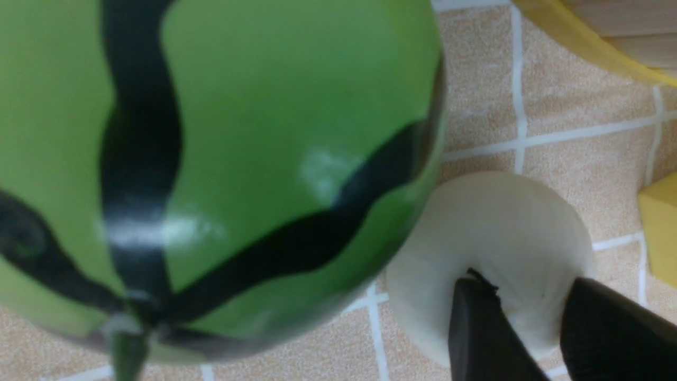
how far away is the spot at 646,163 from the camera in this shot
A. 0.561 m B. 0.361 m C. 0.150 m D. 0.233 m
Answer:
C. 0.150 m
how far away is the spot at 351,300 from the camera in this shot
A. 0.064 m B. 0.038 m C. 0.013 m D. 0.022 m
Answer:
A. 0.064 m
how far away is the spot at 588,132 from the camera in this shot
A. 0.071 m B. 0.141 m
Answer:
B. 0.141 m
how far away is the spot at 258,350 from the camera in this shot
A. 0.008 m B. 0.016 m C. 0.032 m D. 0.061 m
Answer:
D. 0.061 m
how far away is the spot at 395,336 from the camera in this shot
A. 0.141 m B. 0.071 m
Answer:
A. 0.141 m
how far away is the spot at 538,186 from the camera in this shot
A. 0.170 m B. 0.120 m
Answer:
B. 0.120 m
